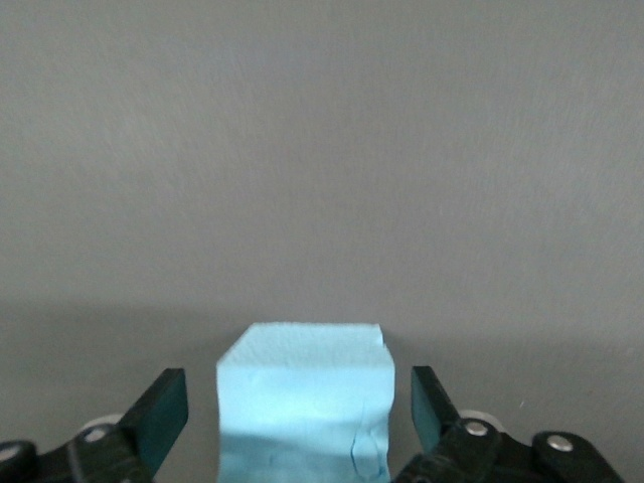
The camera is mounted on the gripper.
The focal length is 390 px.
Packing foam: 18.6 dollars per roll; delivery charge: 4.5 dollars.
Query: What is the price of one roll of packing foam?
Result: One roll of packing foam costs 18.6 dollars.
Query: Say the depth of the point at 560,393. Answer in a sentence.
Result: From the lens, the point at 560,393 is about 179 mm away.
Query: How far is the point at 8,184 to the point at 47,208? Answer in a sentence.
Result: The direct distance between the point at 8,184 and the point at 47,208 works out to 23 mm.
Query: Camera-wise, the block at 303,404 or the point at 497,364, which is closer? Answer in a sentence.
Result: Of the two, the block at 303,404 and the point at 497,364, the one nearest the camera is the block at 303,404.
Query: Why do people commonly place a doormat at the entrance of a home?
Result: A doormat allows people to wipe dirt and moisture from their shoes before entering.
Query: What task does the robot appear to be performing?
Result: Grasping an object
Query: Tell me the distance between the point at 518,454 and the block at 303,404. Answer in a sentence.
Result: Measured point to point, the point at 518,454 and the block at 303,404 are 67 mm apart.
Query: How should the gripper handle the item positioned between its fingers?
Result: It should close evenly from both sides and apply gentle pressure to avoid denting the item.
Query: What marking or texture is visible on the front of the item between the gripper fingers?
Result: It has a crease or wrinkle near its lower right side.
